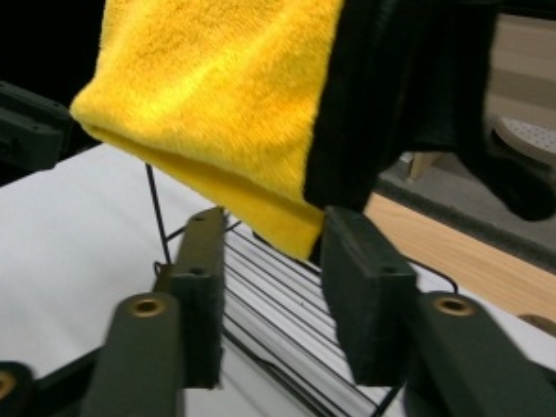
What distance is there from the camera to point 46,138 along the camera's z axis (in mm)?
182

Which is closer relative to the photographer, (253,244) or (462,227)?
(253,244)

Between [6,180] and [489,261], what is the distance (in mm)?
1663

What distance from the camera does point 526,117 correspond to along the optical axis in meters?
1.27

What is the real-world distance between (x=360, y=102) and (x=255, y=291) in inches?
10.80

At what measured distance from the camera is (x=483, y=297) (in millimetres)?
399

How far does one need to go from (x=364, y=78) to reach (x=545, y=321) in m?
0.36

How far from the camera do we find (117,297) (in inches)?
14.29

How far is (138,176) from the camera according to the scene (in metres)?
0.51

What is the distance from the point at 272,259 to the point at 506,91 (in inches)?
45.90

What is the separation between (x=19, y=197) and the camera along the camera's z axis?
47.6 cm

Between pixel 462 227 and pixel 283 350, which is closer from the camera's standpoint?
pixel 283 350

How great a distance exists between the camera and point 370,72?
0.12 m

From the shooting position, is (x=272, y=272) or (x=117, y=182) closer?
(x=272, y=272)

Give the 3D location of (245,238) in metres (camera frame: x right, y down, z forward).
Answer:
(-0.034, 0.032, 0.428)

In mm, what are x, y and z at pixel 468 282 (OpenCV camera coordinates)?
(183, 71, 414)

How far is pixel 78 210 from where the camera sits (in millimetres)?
458

